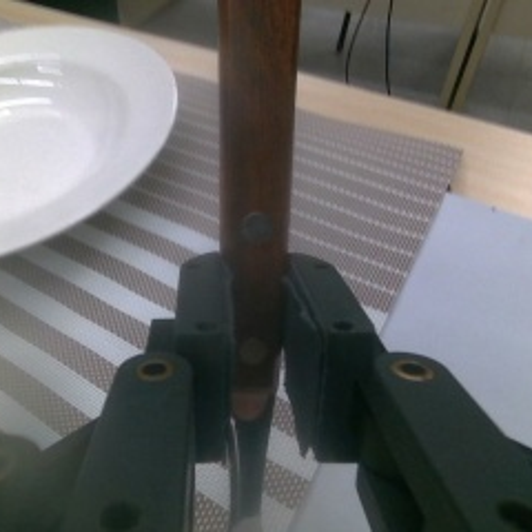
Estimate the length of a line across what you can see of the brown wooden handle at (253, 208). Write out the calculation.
Physical size ≈ 1.1 cm
Endpoints: (222, 208), (289, 208)
Apparent size = 289 − 222 = 67 px
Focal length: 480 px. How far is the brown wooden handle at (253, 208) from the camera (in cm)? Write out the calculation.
Distance from the camera = focal length × physical size / apparent size = 480 × 1.1 / 67 = 7.9 cm
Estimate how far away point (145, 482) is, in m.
0.049
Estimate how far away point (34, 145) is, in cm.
29.2
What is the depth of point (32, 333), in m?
0.213
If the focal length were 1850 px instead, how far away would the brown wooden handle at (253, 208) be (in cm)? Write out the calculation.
Distance from the camera = focal length × physical size / apparent size = 1850 × 1.1 / 67 = 30.4 cm
